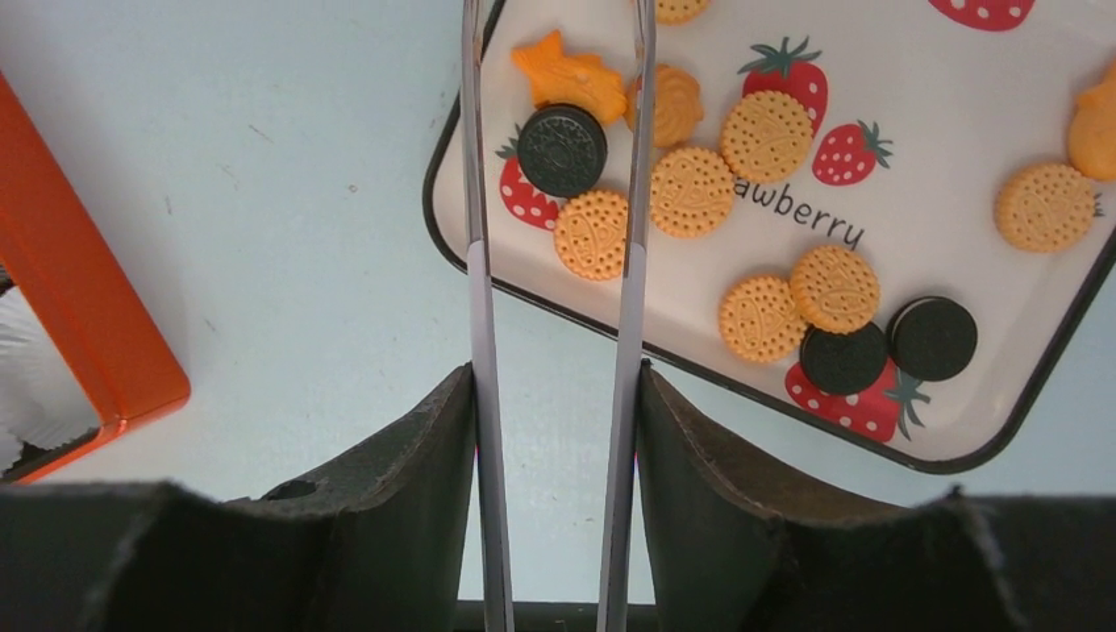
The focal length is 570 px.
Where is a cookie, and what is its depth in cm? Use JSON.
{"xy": [591, 236], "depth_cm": 30.2}
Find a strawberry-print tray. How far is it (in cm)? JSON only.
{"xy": [921, 158], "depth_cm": 30.6}
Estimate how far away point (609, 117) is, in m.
0.287
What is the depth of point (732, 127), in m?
0.294
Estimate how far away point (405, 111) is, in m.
0.307
